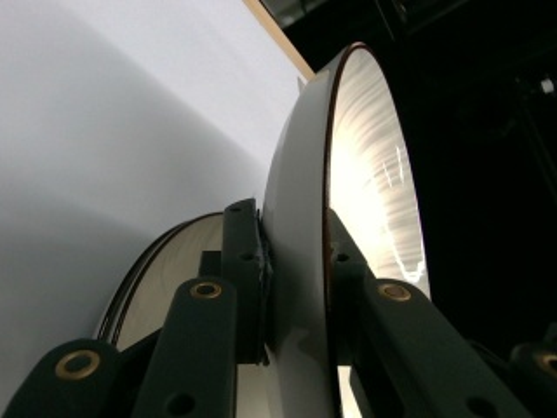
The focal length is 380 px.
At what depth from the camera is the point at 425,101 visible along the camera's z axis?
157.0cm

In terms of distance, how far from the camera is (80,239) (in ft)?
0.526

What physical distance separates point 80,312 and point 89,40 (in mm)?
143

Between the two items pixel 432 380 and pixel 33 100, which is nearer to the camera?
pixel 432 380

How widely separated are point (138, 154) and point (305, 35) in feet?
5.954

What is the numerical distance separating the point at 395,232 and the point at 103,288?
0.572 feet

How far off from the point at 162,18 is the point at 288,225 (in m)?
0.239

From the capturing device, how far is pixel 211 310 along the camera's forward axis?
0.208 ft

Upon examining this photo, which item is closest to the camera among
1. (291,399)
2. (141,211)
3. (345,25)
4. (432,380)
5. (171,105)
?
(432,380)

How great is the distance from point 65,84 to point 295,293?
0.165m

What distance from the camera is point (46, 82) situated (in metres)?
0.166

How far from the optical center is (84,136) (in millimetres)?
177

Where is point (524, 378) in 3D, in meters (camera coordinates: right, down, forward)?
(0.036, 0.025, 0.059)

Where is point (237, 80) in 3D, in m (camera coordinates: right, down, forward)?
(-0.037, -0.113, 0.331)

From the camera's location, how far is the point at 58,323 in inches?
5.60

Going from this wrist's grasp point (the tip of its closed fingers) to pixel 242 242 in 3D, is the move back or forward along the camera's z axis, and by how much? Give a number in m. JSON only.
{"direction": "back", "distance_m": 0.027}

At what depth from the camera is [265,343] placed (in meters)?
0.083

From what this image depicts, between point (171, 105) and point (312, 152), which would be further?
point (171, 105)

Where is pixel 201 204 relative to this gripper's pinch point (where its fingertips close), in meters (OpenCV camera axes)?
(-0.049, -0.010, 0.125)

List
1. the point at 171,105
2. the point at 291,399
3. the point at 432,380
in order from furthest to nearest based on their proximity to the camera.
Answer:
the point at 171,105
the point at 291,399
the point at 432,380

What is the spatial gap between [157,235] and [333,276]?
0.143m

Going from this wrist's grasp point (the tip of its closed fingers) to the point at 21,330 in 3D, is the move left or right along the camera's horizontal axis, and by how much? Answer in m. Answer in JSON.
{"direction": "left", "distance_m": 0.093}

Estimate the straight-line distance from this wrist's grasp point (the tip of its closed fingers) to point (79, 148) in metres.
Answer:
0.117

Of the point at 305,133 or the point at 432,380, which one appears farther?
the point at 305,133

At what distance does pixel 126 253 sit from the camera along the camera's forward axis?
179mm

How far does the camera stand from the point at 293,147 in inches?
3.70

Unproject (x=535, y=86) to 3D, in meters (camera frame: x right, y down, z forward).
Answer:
(0.995, -0.479, 1.560)
